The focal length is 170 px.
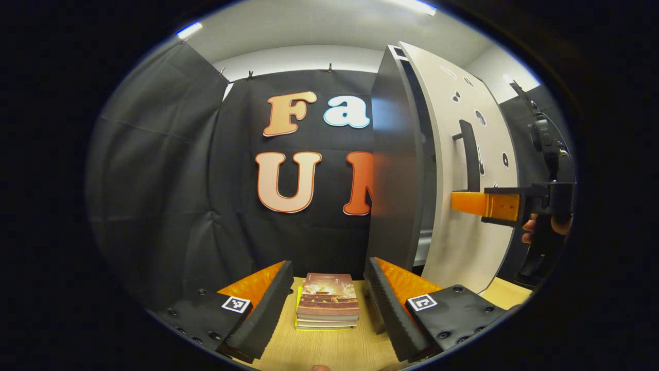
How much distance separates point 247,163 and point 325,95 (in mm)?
577

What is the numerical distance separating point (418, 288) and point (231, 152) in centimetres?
90.2

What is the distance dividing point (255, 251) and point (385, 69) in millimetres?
1022

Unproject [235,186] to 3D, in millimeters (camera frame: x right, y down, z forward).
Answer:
(-468, -5, 731)

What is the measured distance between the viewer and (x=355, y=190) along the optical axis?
2.256 ft

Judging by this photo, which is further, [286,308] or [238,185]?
[238,185]

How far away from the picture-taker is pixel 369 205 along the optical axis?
68.5 cm

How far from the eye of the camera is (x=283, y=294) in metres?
0.103

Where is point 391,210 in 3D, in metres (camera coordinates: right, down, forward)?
(0.157, 0.065, 0.388)

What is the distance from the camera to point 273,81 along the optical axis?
0.792 metres

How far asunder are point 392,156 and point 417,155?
132 mm

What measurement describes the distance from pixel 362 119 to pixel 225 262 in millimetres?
1094

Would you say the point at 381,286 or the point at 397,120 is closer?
the point at 381,286

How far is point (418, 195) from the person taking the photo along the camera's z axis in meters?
0.254

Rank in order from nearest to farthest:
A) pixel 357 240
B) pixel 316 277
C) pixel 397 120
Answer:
1. pixel 397 120
2. pixel 316 277
3. pixel 357 240

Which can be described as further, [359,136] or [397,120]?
[359,136]

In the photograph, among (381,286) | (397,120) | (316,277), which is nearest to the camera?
(381,286)

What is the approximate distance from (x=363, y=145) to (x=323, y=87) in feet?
1.549

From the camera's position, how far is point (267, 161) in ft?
2.355

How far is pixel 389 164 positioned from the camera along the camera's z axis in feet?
1.359

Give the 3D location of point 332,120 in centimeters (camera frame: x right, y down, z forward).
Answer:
(2.1, -37.4, 75.0)

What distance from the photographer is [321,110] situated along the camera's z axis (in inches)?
29.70

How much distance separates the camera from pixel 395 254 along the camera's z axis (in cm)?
31.6
